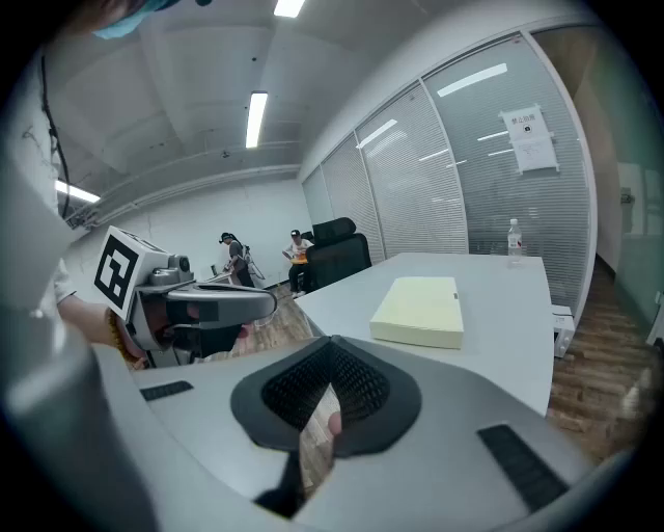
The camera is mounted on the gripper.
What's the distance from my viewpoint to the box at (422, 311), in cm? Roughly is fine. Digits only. 39
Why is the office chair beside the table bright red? The office chair is actually black, not red.
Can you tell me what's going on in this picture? A fisheye view from a gripper shows an office-like room with a white table, a black chair, glass partitions with blinds, two people in the background and another hand-held gripper device on the left.
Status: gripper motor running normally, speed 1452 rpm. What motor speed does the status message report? 1452 rpm
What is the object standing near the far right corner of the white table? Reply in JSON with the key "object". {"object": "clear plastic bottle"}
